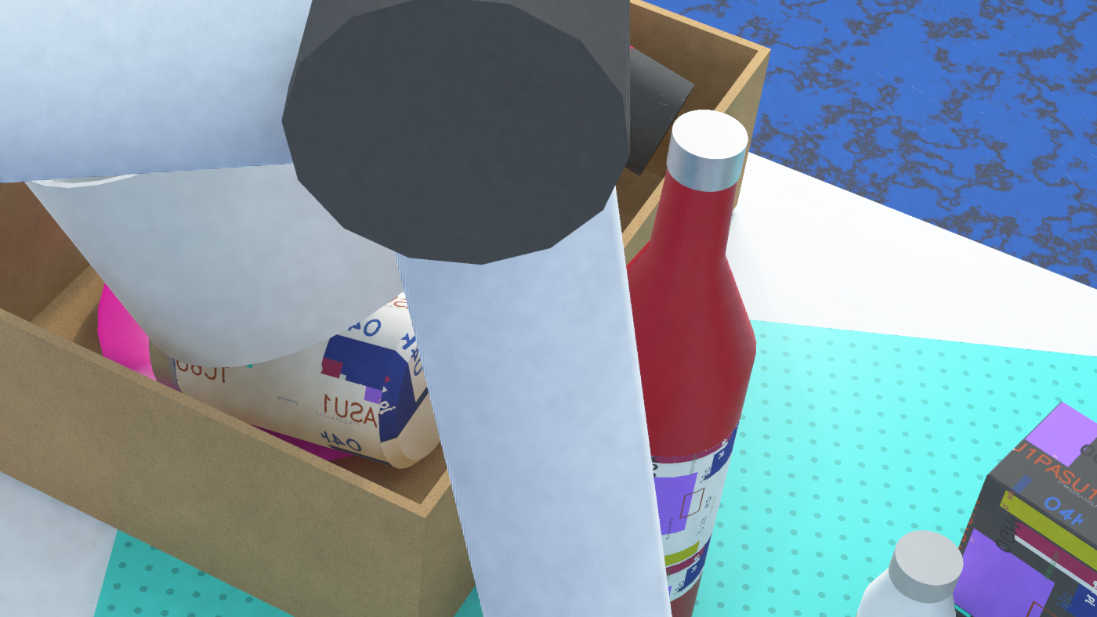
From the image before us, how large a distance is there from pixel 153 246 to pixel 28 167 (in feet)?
1.23

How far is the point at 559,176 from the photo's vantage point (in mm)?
455

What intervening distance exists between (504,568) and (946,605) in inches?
12.91

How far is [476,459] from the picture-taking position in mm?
553

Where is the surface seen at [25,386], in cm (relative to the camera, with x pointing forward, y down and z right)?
(92.9, 3.7, -25.1)

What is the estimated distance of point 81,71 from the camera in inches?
17.95

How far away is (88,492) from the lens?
0.96 meters

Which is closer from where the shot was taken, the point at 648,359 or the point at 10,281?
the point at 648,359

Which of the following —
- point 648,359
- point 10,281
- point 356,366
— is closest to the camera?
point 648,359

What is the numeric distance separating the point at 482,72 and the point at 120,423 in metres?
0.52

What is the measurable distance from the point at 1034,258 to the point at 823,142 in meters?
0.31

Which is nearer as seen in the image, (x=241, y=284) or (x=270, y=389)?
(x=241, y=284)

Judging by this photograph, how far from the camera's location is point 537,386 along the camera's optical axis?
52.6 centimetres

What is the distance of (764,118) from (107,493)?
1.69 metres

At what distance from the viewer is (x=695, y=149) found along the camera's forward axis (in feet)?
2.47

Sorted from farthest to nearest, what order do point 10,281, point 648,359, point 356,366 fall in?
point 10,281 → point 356,366 → point 648,359

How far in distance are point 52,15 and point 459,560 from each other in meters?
0.51

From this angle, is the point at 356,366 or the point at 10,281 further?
the point at 10,281

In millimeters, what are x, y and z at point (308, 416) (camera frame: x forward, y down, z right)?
(947, 53, -118)

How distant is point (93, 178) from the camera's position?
3.152 feet

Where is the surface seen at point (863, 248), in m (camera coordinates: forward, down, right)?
(1.178, -0.036, 0.191)

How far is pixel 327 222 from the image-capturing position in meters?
0.85

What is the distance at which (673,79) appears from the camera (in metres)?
1.07
